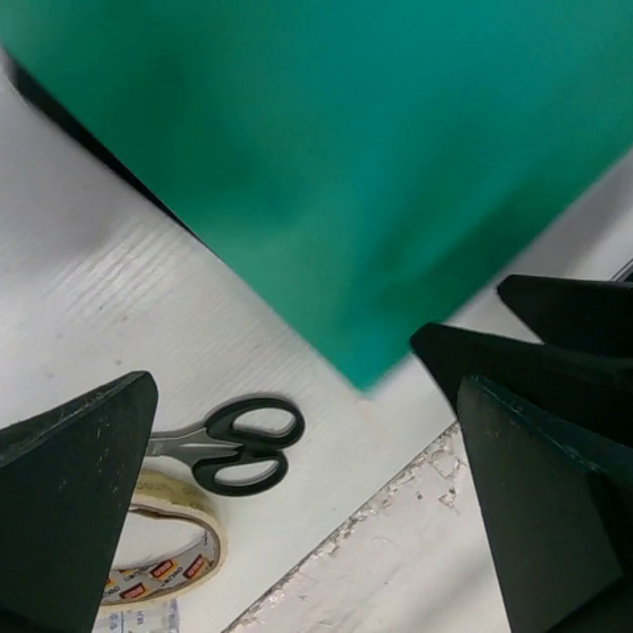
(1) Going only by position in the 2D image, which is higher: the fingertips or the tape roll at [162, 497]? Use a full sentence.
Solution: The fingertips are higher in the 2D image.
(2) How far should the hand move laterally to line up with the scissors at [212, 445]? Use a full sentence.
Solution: The side offset from the fingertips to the scissors at [212, 445] works out to 4.9 centimetres left.
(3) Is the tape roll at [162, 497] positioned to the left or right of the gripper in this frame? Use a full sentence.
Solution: The tape roll at [162, 497] is positioned to the gripper's left.
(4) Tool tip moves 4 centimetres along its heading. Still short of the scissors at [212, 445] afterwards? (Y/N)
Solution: N.
